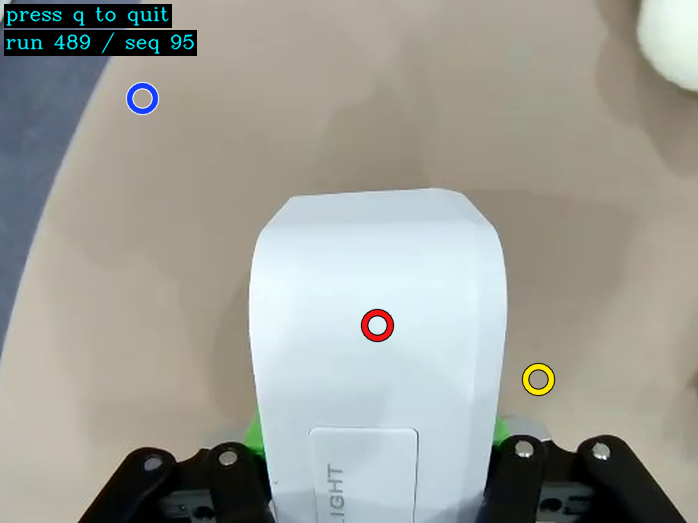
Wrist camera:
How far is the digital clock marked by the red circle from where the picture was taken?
Approx. 8.7 cm
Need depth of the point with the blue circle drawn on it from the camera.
Approx. 15.7 cm
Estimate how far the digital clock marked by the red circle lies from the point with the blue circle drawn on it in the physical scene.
Approx. 12.4 cm
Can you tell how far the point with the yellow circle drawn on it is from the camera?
Approx. 18.0 cm
